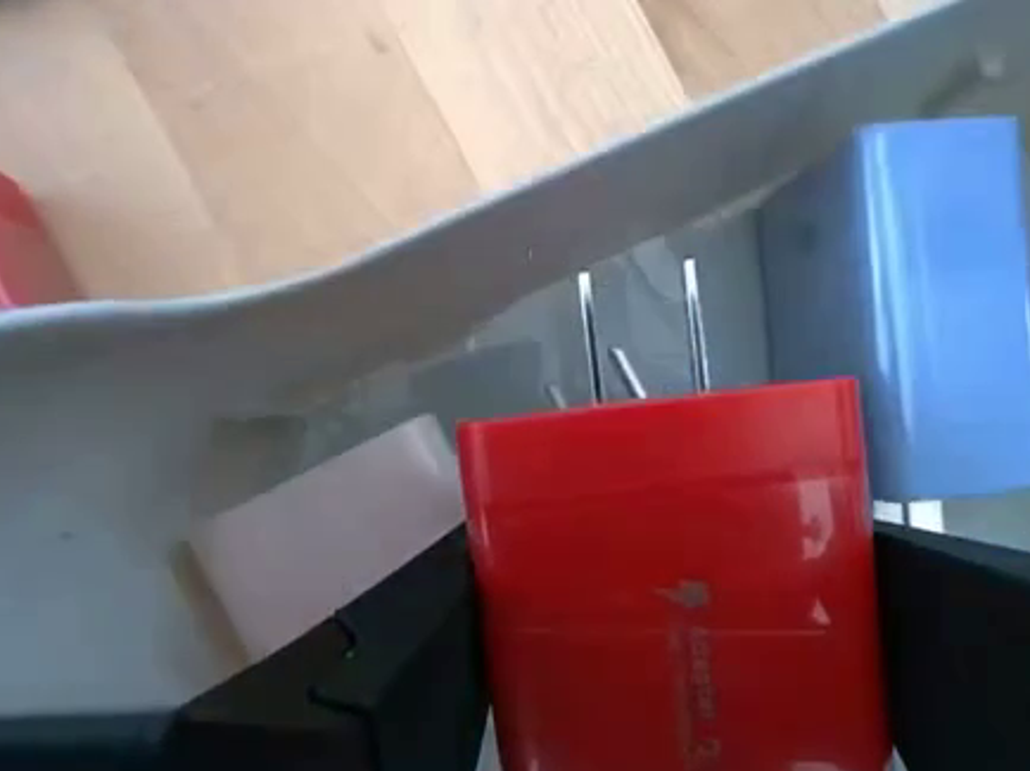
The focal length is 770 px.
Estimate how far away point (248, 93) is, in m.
0.143
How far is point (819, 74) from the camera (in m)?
0.099
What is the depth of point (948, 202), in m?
0.110
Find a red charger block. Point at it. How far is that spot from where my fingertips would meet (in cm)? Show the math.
Where the fingertips would meet: pixel (678, 553), depth ≈ 10.9 cm
Red charger block: pixel (672, 603), depth ≈ 8.6 cm
Forward = object depth − fingertip depth = 8.6 − 10.9 = -2.3 cm
Right of the fingertips ≈ -0.3 cm
Down from the fingertips ≈ 0.2 cm
Distance = √(forward² + right² + down²) = √((-2.3)² + (-0.3)² + 0.2²) = 2.3 cm
